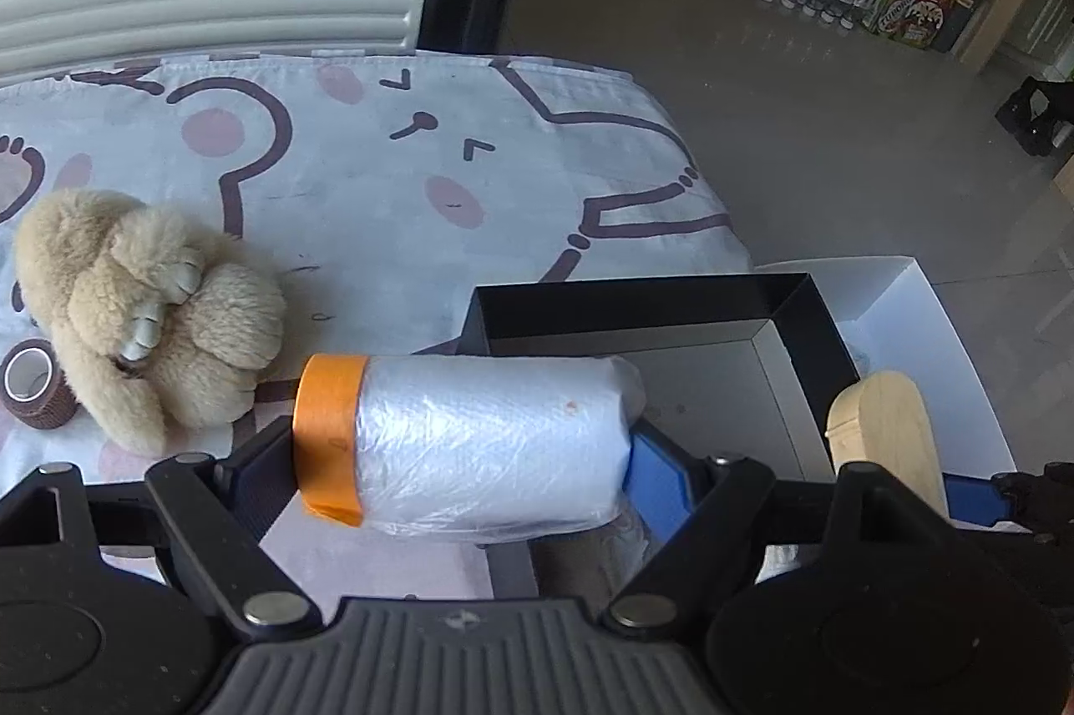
With focus locked on the plush toy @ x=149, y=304, does the plastic-wrapped roll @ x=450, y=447 sit in front of the focus or behind the focus? -> In front of the focus.
Using screen coordinates where y increases downward, is the dy needed to move a cursor from the plastic-wrapped roll to the plush toy positive or negative? -> Negative.
Counting the plush toy and the plastic-wrapped roll, how many lie further right in the image than the plastic-wrapped roll: one or none? -> None.
After a 180-degree roll of the camera about its lens axis, is the plastic-wrapped roll pictured to the left or right of the plush toy? -> Left.
Which of the plastic-wrapped roll or the plush toy would a ball rolled straight from the camera at constant speed take longer to hit, if aimed at each in turn? -> The plush toy.
